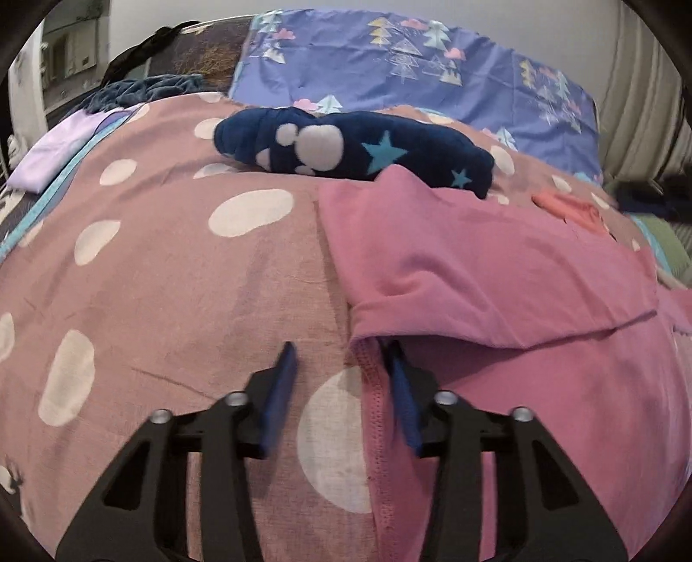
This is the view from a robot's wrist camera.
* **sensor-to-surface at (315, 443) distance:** 0.10 meters
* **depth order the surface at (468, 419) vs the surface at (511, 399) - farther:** The surface at (511, 399)
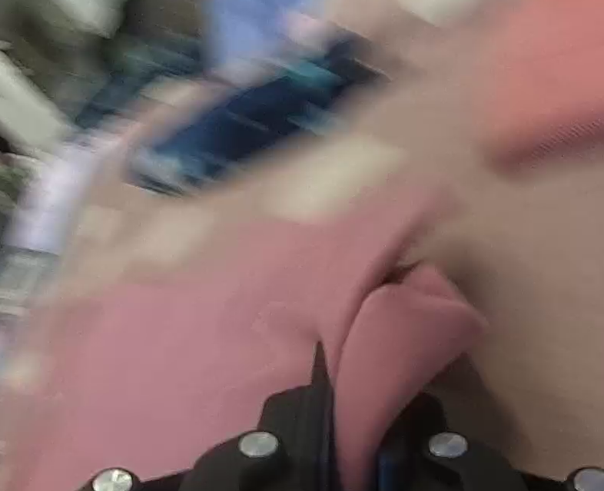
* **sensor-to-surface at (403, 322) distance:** 0.11 meters
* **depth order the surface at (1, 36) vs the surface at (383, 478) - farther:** The surface at (1, 36)
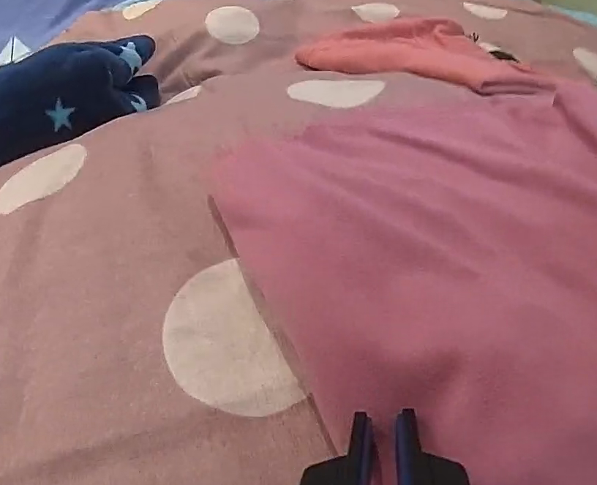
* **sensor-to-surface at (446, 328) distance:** 0.13 meters
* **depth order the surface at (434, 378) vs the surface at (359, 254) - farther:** The surface at (359, 254)
